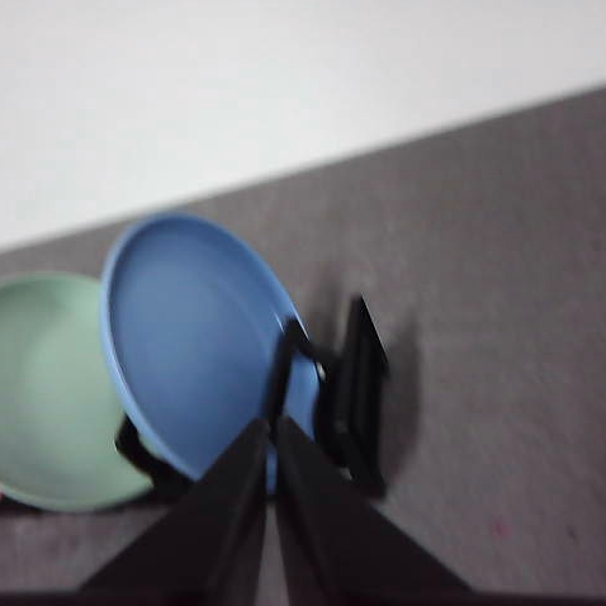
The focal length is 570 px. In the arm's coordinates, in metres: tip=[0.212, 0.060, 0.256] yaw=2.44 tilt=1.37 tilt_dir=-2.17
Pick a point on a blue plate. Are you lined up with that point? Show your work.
Blue plate: at (189, 332)
Where the gripper would land if it went straight down: below the picture
Error right in the picture ≈ -0.111 m
Error up in the picture ≈ 0.227 m
Picture right, in the arm's axes = (cos(yaw), sin(yaw)) = (cos(2.44), sin(2.44)) = (-0.764, 0.645)
Picture up, in the arm's axes = (-sin(yaw), cos(yaw)) = (-0.645, -0.764)
Move = error right · picture right + error up · picture up = -0.111 · (-0.764, 0.645) + 0.227 · (-0.645, -0.764) = (-0.062, -0.245) m
New position = tip + move = (0.212, 0.060) + (-0.062, -0.245) = (0.150, -0.185) m
Length of the move = √((-0.062)² + (-0.245)²) = 0.253 m
Lined up (within 0.02 m)? 0.253 ≥ 0.02, so no
